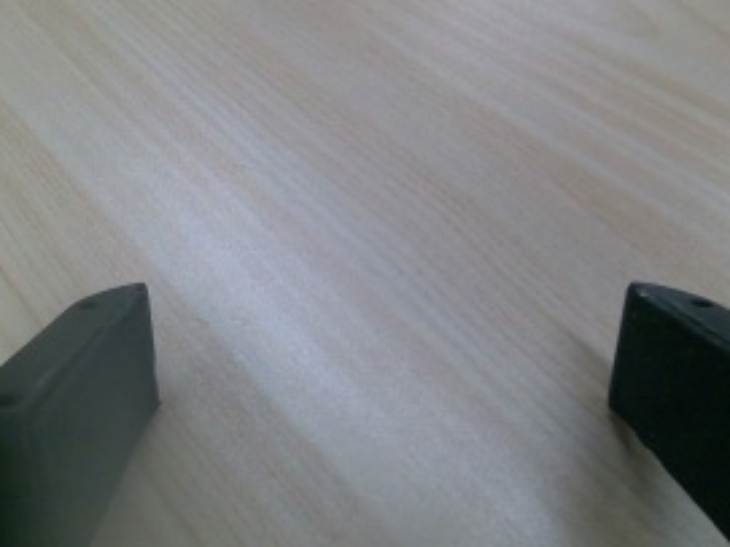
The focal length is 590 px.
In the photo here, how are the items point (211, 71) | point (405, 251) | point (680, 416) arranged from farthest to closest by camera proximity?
point (211, 71)
point (405, 251)
point (680, 416)

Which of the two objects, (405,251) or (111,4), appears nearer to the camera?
(405,251)

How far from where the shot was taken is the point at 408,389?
0.10 meters

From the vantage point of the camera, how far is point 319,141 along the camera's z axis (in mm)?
133

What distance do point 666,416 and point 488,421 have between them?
0.098 ft

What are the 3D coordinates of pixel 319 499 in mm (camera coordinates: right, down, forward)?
(-8, 37, 95)

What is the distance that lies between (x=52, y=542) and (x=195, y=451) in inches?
1.43

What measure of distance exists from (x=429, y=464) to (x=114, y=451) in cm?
5.0

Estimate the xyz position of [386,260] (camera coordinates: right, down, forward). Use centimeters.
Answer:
(0.4, -0.3, 11.8)

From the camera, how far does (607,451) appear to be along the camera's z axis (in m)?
0.10

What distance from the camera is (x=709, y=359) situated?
72 millimetres

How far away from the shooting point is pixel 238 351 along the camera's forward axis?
0.11 meters

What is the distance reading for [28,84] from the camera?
0.453 feet

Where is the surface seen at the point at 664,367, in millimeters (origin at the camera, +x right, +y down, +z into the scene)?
(40, 13, 81)

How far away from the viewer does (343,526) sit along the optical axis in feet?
0.30

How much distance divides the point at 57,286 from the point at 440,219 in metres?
0.08

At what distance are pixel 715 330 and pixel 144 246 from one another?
0.324 feet

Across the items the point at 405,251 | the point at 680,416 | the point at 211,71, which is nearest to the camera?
the point at 680,416

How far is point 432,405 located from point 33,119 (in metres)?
0.11

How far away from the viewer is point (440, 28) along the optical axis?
15.3cm

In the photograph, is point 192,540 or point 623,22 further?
point 623,22

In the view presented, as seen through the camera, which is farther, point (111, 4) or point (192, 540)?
point (111, 4)

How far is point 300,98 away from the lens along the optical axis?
139 mm
